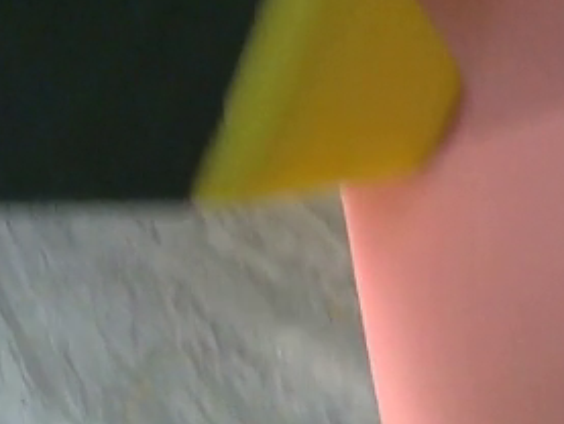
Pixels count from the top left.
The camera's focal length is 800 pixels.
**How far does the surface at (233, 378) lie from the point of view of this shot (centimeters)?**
13.8 centimeters, roughly.

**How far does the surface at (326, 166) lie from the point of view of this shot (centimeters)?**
9.4 centimeters, roughly.

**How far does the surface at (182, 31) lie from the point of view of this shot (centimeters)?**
8.0 centimeters, roughly.

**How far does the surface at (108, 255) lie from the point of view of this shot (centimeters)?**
15.5 centimeters, roughly.

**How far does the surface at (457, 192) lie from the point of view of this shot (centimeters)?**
11.3 centimeters, roughly.

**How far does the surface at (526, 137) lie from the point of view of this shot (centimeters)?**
10.7 centimeters, roughly.

